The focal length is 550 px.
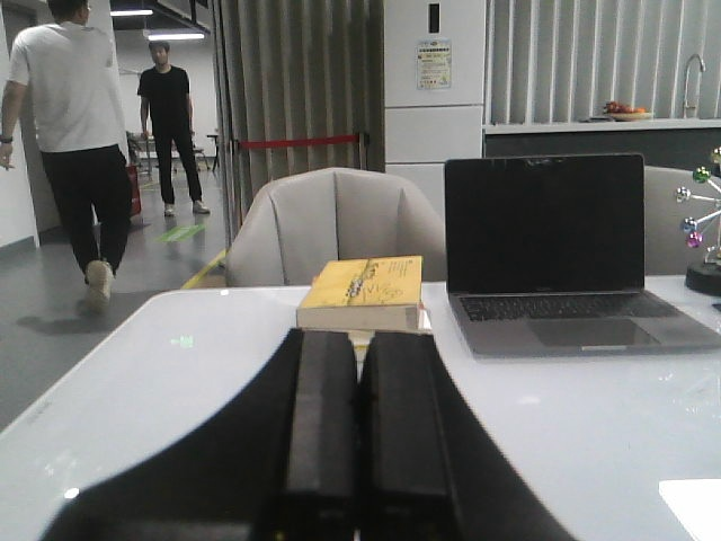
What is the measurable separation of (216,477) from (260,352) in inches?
25.12

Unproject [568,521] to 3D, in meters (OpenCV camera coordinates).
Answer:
(0.145, 0.194, 0.391)

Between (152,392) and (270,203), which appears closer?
(152,392)

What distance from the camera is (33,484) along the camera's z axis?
0.45 meters

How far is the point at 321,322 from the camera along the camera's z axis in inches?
25.70

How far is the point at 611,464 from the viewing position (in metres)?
0.45

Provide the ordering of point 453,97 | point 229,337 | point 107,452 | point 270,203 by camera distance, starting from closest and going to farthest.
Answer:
point 107,452, point 229,337, point 270,203, point 453,97

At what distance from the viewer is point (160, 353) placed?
69.9 cm

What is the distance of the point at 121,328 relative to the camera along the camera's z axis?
78.9 centimetres

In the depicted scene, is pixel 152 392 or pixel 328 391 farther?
pixel 152 392

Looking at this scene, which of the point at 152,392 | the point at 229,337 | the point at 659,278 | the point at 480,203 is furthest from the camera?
the point at 659,278

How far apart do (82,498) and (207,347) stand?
67.6 centimetres

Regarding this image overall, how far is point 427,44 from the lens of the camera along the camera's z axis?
3155 millimetres

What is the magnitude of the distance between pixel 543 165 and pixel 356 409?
0.80 meters

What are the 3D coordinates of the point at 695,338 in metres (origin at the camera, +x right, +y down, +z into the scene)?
(0.398, 0.111, 0.664)

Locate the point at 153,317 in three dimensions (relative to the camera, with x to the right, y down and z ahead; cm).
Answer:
(-31.0, 10.7, 82.8)

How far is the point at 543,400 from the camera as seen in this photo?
0.55 metres

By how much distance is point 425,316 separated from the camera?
0.69 metres

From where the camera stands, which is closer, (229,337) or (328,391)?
(328,391)

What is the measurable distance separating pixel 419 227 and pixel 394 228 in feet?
0.24

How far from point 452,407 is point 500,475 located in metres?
0.02

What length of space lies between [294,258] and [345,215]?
15.4 cm

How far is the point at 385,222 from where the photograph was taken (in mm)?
1216
